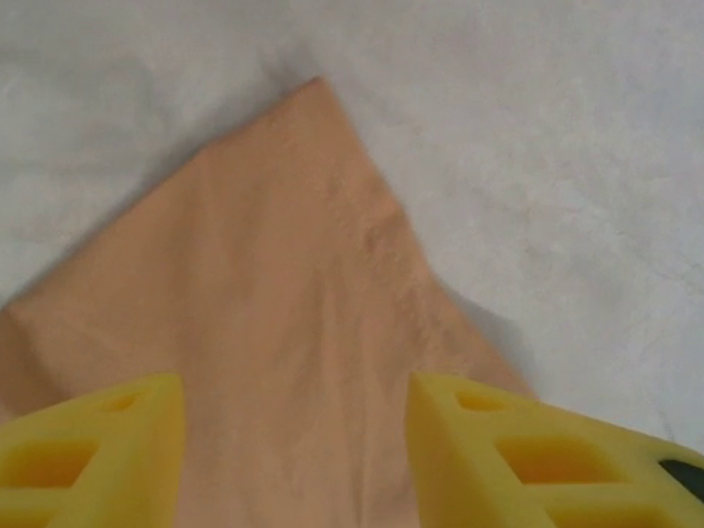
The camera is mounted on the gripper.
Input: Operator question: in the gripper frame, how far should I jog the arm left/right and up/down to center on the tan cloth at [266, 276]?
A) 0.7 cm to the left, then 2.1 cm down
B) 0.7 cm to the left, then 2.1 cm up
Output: A
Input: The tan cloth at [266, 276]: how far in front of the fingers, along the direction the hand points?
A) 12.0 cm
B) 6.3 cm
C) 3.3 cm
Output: B
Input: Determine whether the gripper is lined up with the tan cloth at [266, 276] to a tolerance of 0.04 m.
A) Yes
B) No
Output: A
